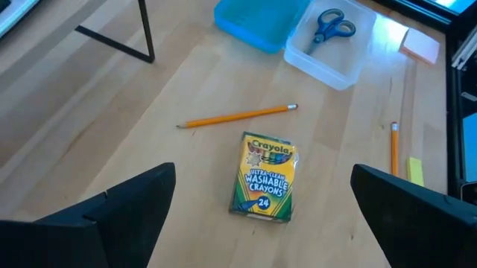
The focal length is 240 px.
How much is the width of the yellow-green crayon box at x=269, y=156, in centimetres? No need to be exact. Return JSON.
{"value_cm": 7}
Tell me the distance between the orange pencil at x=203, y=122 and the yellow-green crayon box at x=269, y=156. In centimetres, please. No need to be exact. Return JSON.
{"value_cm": 11}
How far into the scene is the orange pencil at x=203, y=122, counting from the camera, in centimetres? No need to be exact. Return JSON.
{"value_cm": 34}
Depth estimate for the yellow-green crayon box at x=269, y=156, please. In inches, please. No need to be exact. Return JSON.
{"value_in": 12}
